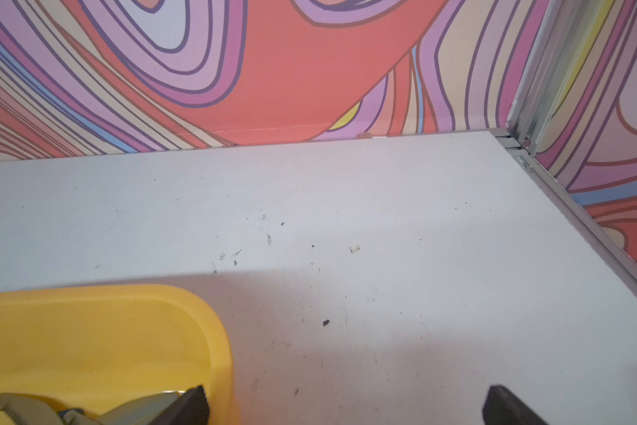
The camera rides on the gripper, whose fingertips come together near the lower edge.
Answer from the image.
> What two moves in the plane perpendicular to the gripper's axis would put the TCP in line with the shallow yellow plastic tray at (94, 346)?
13.6 centimetres left, then 2.9 centimetres down
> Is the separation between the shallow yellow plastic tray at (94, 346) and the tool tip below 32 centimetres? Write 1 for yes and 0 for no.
1
